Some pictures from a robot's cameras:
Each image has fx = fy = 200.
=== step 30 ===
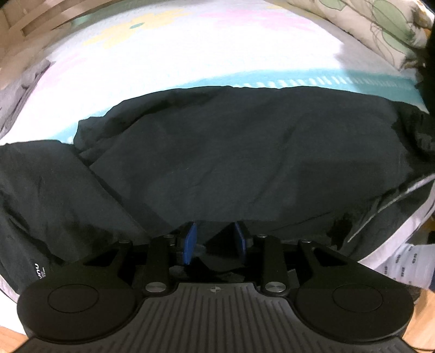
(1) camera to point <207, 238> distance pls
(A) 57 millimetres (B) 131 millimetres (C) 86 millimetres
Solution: (B) 131 millimetres
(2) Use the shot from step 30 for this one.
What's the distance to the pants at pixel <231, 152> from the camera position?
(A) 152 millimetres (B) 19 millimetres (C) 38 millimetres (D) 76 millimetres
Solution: (A) 152 millimetres
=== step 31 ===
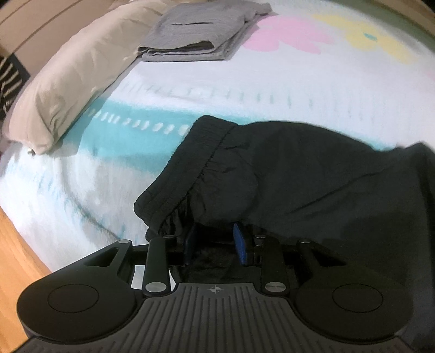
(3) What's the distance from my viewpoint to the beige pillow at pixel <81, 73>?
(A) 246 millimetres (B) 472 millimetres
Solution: (A) 246 millimetres
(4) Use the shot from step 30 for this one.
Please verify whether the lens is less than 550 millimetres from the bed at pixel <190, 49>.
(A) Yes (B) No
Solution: (A) Yes
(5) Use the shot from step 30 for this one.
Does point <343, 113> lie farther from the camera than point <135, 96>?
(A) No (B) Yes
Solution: (A) No
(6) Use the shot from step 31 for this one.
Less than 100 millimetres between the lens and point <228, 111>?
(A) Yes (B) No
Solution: (B) No
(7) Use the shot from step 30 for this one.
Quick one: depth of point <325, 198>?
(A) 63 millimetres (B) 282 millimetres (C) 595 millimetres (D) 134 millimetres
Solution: (D) 134 millimetres
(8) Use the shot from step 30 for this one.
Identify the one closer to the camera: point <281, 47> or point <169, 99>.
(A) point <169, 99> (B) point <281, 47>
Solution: (A) point <169, 99>
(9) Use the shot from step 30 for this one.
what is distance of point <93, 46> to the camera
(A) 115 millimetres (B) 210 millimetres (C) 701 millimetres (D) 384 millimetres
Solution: (D) 384 millimetres
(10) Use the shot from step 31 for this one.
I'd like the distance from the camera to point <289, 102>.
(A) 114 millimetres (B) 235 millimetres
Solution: (B) 235 millimetres
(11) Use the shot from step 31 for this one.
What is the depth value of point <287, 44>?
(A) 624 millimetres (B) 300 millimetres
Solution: (B) 300 millimetres
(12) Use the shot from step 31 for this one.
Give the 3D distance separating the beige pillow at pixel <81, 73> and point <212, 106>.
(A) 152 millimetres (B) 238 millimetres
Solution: (B) 238 millimetres
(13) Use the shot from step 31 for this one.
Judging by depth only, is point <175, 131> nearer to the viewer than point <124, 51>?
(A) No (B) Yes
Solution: (B) Yes
